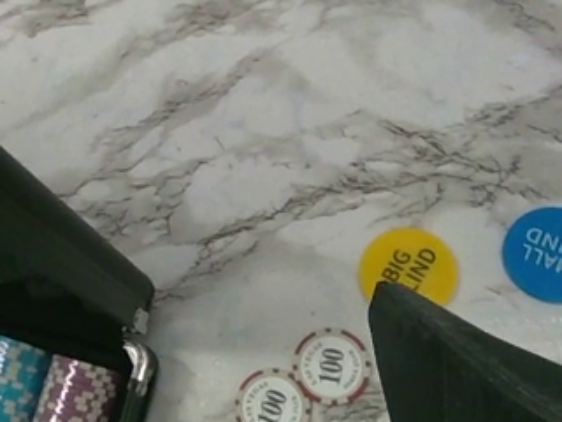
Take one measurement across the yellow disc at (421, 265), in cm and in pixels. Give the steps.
True size ~ 5.0 cm
Edges: (361, 262), (457, 267)
Size in the image = sqrt((457 - 361)**2 + (267 - 262)**2) = 96 px
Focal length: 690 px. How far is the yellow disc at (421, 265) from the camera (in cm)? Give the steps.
Depth = focal length * true size / size in the image = 690 * 5.0 / 96 = 35.9 cm
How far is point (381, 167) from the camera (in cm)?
39.3
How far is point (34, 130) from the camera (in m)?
0.467
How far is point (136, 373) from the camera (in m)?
0.354
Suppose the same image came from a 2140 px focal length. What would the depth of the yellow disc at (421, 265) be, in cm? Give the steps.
Depth = focal length * true size / size in the image = 2140 * 5.0 / 96 = 111.5 cm
